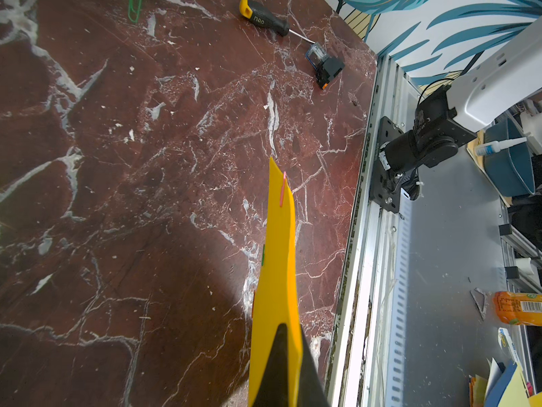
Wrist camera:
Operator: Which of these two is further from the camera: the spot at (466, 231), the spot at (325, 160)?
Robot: spot at (466, 231)
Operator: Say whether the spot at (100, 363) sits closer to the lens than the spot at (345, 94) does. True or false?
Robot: true
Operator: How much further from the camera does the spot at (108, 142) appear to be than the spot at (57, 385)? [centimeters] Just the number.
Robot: 5.7
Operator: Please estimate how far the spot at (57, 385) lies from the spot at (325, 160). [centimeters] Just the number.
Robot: 36.9
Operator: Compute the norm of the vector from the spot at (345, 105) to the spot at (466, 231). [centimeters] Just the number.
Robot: 41.7
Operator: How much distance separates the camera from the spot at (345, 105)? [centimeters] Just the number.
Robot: 43.7
